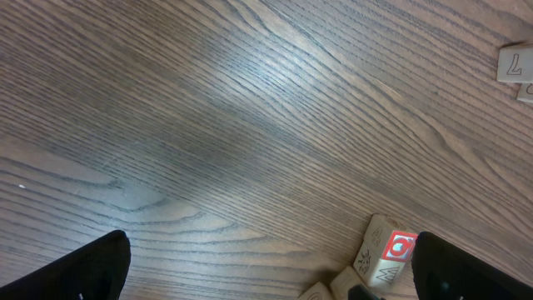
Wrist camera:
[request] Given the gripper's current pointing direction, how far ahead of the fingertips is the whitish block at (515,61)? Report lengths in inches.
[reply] 6.7 in
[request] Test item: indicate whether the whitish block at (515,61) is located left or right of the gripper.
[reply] Right
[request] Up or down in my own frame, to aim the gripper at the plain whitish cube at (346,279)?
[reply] Down
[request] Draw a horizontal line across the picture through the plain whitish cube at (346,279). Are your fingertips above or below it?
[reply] Above
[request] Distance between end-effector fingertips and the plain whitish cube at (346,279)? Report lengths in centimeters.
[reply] 21.4 cm
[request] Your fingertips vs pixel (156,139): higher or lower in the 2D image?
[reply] Lower
